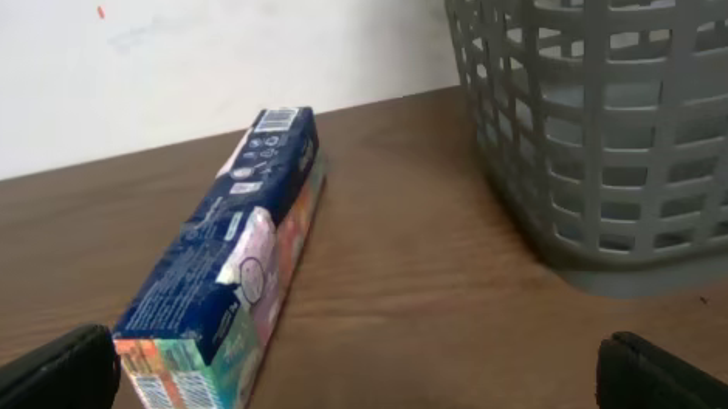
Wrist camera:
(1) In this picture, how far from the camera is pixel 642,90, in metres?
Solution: About 0.220 metres.
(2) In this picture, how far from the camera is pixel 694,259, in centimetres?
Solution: About 29.2 centimetres.
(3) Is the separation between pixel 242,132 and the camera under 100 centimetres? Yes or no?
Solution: Yes.
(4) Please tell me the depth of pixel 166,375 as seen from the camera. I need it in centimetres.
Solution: About 25.7 centimetres.
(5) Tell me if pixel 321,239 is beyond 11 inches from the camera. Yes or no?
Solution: Yes.
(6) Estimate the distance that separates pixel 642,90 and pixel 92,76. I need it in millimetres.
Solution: About 559 millimetres.
